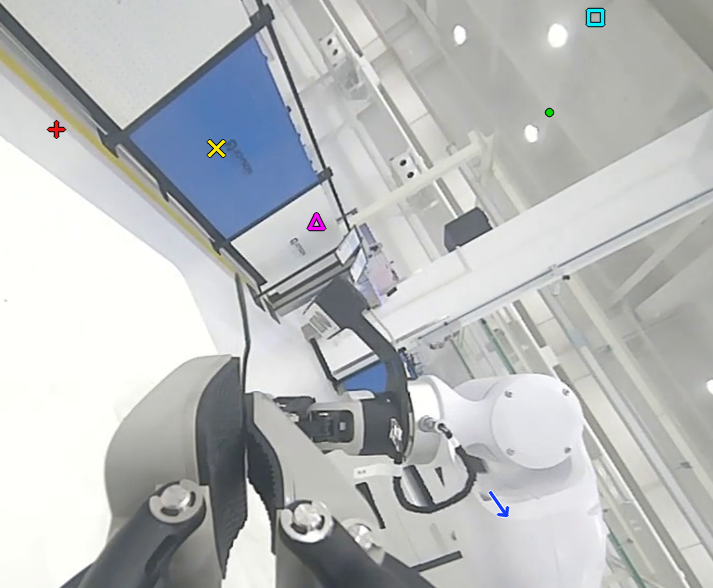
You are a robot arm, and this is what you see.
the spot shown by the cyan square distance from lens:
4.09 meters.
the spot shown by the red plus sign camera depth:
2.05 meters.
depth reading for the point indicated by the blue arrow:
0.38 meters.
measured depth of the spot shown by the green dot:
4.66 meters.
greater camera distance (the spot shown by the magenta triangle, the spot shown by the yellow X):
The spot shown by the magenta triangle.
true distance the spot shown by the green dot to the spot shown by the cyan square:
0.71 meters.
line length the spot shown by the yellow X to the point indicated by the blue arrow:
2.80 meters.
